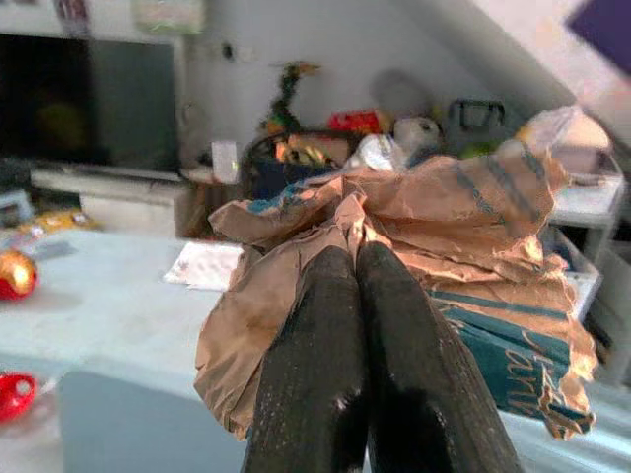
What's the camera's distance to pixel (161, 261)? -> ~38.7 inches.
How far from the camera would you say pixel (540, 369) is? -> ~4.0 inches.
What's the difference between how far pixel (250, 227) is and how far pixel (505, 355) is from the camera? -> ~0.9 inches.
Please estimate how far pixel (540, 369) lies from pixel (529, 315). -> ~0.8 inches.
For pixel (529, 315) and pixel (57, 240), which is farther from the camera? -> Pixel (57, 240).
